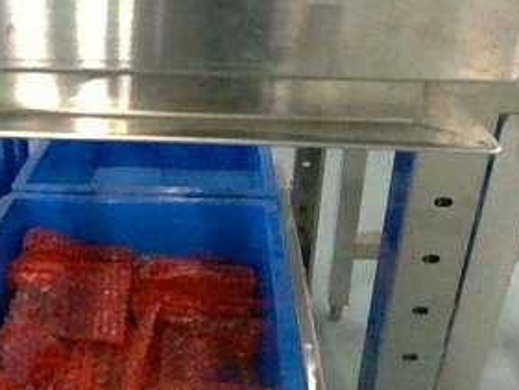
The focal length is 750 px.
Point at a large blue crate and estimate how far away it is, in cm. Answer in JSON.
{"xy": [67, 165], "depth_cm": 111.8}
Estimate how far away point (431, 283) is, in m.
0.549
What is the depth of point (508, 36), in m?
0.295
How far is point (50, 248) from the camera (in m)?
0.914
